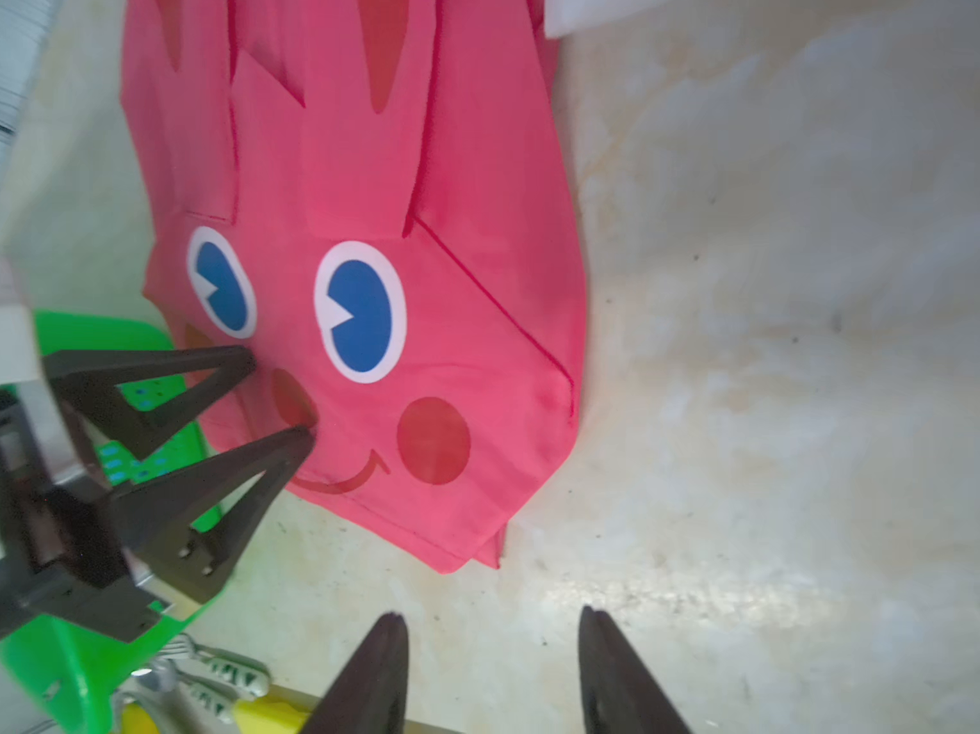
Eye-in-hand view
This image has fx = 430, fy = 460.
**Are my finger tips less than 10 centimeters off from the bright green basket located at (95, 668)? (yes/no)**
No.

